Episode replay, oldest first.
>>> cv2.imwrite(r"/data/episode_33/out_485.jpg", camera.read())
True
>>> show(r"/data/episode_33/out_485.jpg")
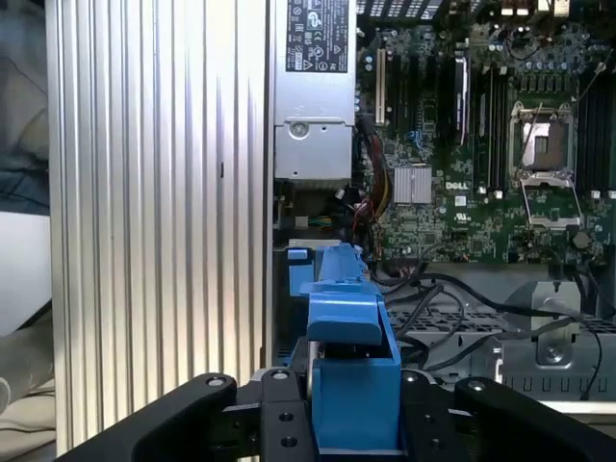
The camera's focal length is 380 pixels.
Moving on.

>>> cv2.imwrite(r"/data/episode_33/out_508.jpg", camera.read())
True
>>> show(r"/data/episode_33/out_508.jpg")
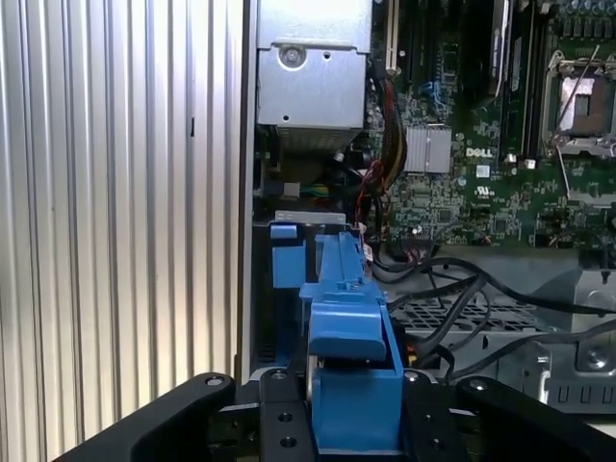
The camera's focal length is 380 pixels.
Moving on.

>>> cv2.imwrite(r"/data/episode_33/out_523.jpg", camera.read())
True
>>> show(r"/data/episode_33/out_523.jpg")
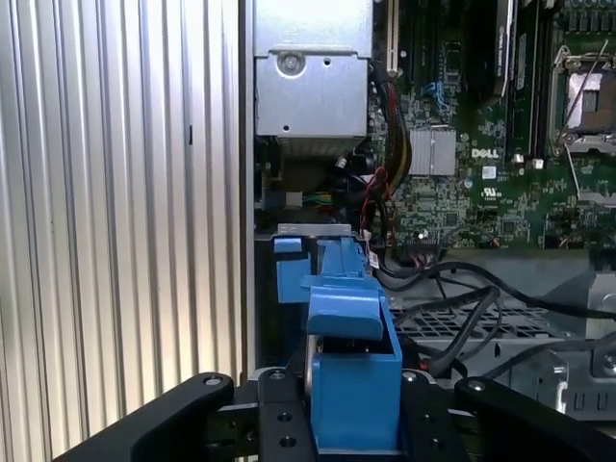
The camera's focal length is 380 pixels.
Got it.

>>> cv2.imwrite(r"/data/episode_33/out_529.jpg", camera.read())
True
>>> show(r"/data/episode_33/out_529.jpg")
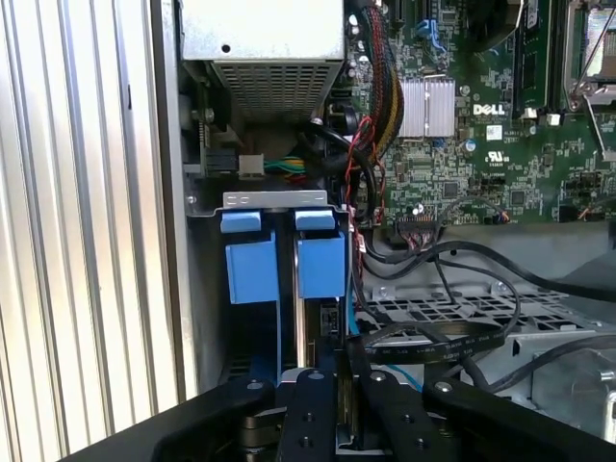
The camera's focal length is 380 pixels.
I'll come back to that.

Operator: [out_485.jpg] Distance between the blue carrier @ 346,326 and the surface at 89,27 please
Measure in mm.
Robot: 535
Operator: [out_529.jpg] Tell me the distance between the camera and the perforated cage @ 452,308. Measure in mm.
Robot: 295
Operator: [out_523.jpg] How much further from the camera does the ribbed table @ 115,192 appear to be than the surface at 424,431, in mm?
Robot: 281
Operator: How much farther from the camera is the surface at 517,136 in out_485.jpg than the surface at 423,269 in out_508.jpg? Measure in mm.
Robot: 70
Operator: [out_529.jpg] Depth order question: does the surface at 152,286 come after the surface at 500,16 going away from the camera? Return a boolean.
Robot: True
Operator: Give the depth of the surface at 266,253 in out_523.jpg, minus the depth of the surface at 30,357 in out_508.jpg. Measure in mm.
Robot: -133
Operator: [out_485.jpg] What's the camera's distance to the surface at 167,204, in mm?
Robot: 467
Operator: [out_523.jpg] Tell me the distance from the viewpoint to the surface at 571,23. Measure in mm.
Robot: 352
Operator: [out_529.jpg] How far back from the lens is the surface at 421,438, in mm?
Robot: 77
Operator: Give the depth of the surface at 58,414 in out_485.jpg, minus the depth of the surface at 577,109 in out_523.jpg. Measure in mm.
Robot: 113
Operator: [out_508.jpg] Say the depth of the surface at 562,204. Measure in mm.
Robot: 385
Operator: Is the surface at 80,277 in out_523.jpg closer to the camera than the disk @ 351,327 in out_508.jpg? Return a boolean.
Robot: False
